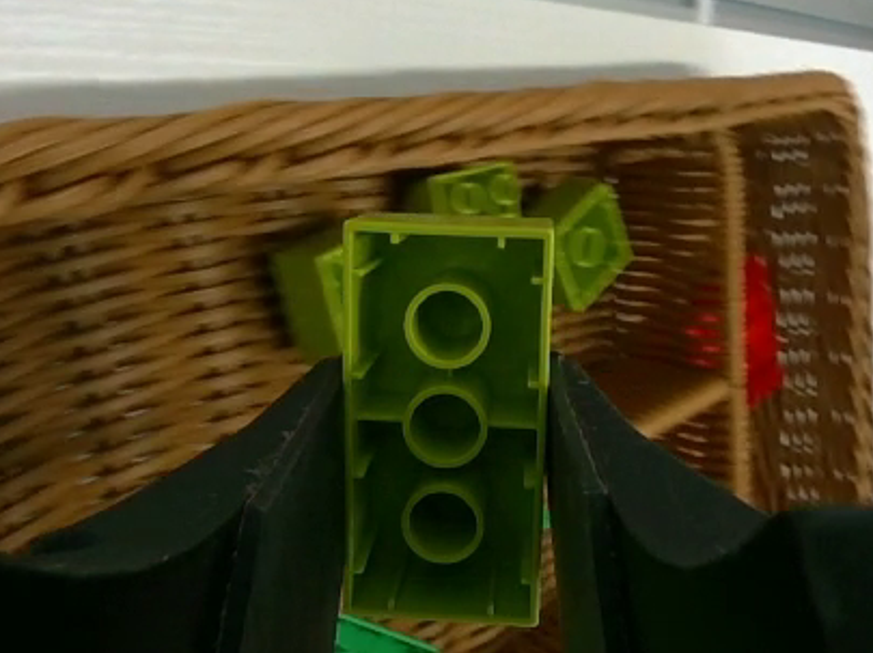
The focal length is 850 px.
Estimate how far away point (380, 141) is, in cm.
18.2
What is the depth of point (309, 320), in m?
0.219
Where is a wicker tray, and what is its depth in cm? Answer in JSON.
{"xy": [35, 322], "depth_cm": 18.1}
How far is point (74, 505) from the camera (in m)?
0.188
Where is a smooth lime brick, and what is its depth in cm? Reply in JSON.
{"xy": [447, 292], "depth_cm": 13.7}
